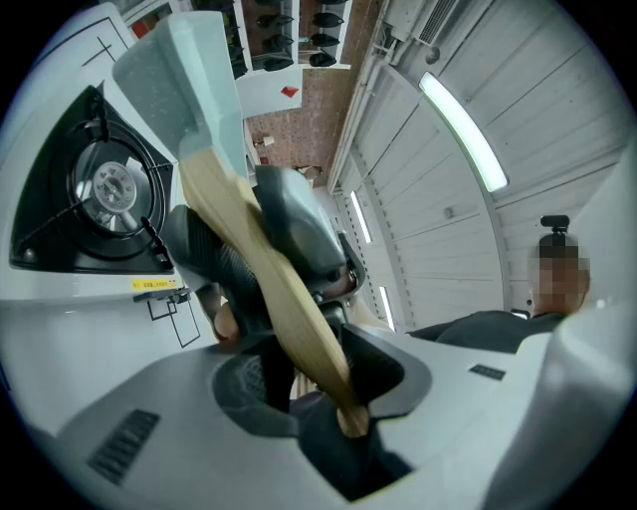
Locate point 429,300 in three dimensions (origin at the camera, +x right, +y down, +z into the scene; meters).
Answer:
(1.864, 0.771, 2.150)

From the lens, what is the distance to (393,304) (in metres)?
3.119

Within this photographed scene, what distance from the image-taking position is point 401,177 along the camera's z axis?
2.061 metres

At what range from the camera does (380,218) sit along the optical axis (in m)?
2.830

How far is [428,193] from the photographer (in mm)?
1684

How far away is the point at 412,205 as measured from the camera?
2047 mm

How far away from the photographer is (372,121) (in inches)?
82.49

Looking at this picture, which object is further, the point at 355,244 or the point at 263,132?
the point at 355,244

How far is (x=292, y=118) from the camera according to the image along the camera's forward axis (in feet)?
6.613

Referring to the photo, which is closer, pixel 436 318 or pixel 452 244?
pixel 452 244

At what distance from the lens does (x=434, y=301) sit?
2035mm

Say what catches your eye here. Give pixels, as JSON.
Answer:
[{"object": "handle", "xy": [290, 310]}, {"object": "pan", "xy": [194, 85]}]

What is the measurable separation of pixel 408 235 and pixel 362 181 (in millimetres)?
1473

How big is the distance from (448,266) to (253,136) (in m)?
3.731

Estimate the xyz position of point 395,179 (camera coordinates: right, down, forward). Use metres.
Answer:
(1.279, -1.259, 2.205)

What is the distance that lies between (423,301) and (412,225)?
1355mm

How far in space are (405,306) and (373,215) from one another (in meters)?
2.019

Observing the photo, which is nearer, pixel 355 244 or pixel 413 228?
pixel 413 228
